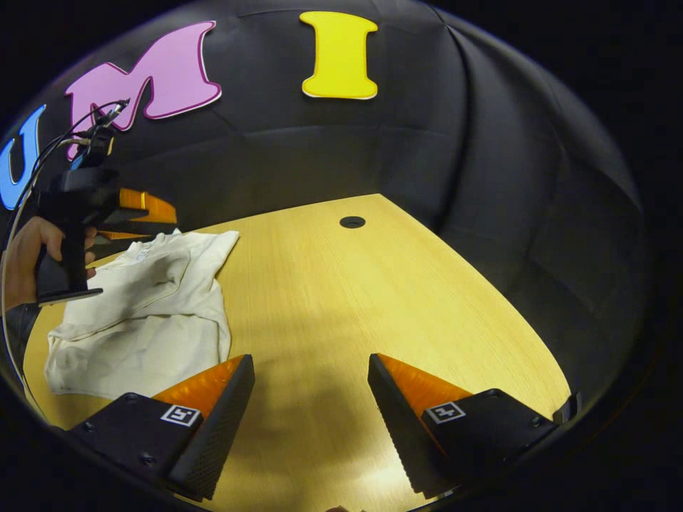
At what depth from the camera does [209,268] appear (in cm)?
34.5

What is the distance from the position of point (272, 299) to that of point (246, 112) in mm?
395

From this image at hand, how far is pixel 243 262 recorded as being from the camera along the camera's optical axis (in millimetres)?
384

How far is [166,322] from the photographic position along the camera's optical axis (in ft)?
0.804

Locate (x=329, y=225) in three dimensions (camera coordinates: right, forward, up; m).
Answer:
(-0.025, 0.479, 0.072)

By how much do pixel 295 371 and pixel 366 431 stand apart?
0.358 feet

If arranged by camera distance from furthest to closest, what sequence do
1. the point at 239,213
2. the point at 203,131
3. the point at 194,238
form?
the point at 239,213, the point at 194,238, the point at 203,131

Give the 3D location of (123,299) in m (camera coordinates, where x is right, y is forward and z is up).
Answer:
(-0.409, 0.277, -0.094)

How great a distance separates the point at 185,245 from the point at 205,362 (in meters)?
0.338

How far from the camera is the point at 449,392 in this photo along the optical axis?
0.085 metres

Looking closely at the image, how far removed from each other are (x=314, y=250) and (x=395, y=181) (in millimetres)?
346

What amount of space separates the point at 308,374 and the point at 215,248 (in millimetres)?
329

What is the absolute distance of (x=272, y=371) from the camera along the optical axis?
0.706 ft

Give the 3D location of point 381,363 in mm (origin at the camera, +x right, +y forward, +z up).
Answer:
(28, 127, -75)

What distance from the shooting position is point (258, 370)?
21.4 centimetres

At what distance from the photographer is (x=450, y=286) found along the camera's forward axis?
0.318 metres

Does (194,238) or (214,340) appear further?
(194,238)

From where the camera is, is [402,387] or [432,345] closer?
[402,387]

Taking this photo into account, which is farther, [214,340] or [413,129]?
[413,129]

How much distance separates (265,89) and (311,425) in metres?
0.573

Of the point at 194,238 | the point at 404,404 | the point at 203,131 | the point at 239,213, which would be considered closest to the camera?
the point at 404,404

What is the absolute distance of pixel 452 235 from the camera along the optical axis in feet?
2.014

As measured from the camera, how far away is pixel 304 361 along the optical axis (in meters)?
0.228
